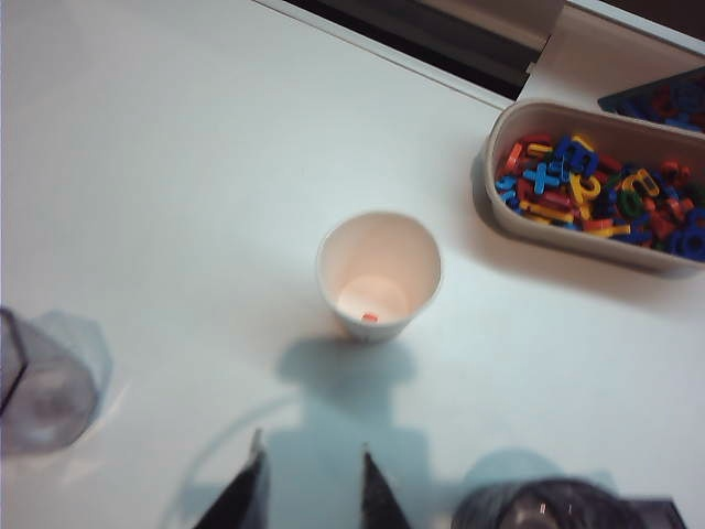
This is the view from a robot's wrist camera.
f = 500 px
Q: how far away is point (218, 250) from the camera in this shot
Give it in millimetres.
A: 375 mm
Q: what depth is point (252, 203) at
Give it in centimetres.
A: 39.1 cm
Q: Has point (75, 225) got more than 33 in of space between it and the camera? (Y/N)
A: N
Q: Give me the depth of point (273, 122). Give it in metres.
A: 0.421 m
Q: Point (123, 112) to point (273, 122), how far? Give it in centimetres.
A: 12.4 cm
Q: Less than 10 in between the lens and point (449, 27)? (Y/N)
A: N
